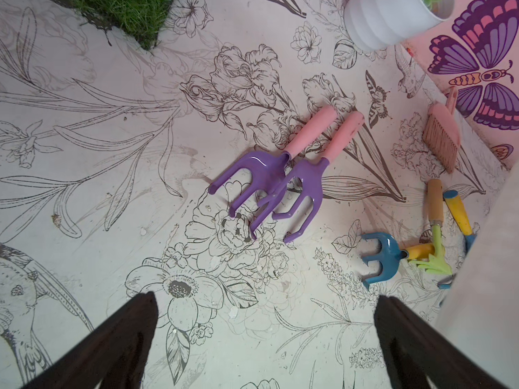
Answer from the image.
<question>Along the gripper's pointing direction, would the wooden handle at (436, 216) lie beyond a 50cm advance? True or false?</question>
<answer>False.</answer>
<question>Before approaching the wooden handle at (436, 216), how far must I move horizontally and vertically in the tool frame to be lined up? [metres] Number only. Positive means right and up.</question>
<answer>[0.305, -0.166]</answer>
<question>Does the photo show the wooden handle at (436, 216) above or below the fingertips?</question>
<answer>Above.</answer>
